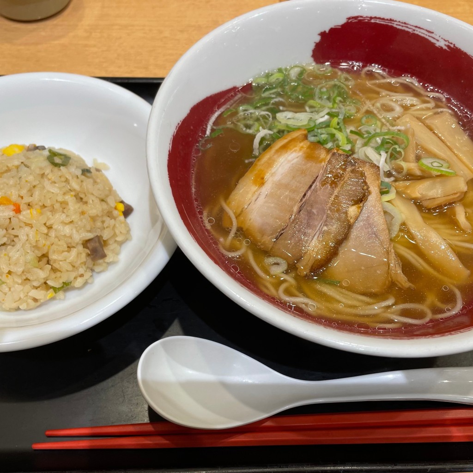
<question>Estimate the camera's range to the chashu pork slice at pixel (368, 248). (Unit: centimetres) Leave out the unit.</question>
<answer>27.0</answer>
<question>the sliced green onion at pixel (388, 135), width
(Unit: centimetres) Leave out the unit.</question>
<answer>1.1</answer>
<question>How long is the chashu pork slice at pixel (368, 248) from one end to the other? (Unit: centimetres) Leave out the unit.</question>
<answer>6.4</answer>
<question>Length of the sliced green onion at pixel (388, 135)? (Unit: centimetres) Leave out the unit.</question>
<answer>2.2</answer>
